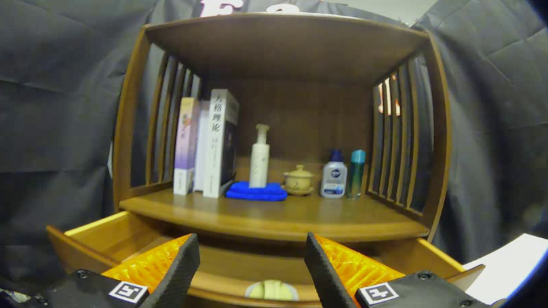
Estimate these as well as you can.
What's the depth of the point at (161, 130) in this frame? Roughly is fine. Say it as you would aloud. Forty-five centimetres.
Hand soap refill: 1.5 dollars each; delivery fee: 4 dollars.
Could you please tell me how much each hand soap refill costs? 1.5 dollars
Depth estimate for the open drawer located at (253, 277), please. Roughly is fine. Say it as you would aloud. Thirty-one centimetres.
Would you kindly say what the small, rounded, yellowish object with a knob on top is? A small lidded pot
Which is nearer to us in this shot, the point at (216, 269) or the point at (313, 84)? The point at (216, 269).
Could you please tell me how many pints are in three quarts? 6 pints
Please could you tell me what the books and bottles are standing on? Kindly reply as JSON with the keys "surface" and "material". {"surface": "shelf", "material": "wood"}
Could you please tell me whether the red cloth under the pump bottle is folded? The cloth under the pump bottle is actually blue, not red, and it looks folded.
